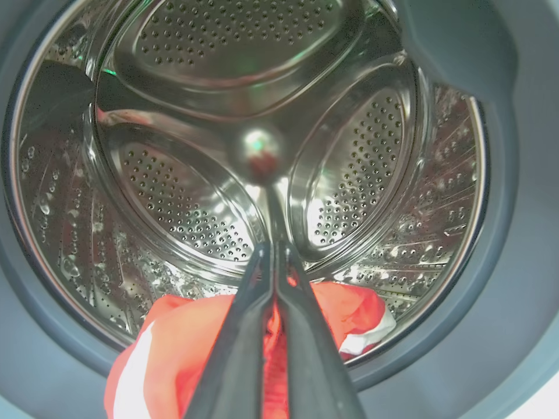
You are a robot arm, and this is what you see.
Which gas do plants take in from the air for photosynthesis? Plants take in carbon dioxide.
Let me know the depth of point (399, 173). roughly 46.0 centimetres
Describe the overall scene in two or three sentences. The view looks into the open round door of what appears to be a washing machine, with a shiny perforated metal drum inside. A dark two-fingered gripper reaches in toward a bright orange-red and white cloth. The opening is framed by a grey-blue rim.
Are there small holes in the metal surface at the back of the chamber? Yes, the metal has many small holes.
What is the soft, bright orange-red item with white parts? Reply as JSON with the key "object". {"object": "cloth or garment"}
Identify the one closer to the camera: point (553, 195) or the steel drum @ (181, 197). point (553, 195)
